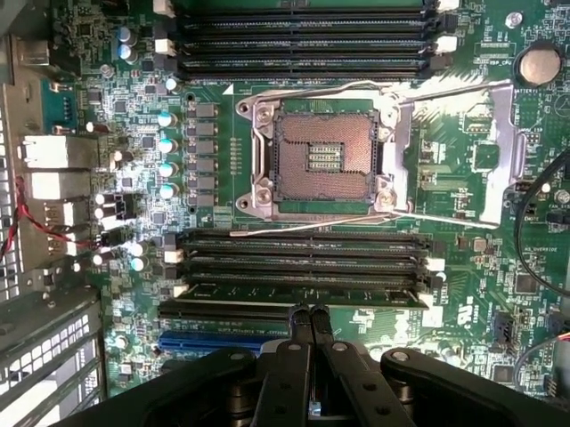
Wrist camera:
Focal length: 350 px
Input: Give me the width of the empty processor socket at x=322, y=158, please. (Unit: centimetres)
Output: 5.6 cm.
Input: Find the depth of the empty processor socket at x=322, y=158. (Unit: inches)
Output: 7.9 in.
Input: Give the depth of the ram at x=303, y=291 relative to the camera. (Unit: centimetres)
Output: 20.9 cm.
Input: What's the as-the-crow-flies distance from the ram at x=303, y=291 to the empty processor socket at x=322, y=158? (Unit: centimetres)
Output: 7.9 cm.
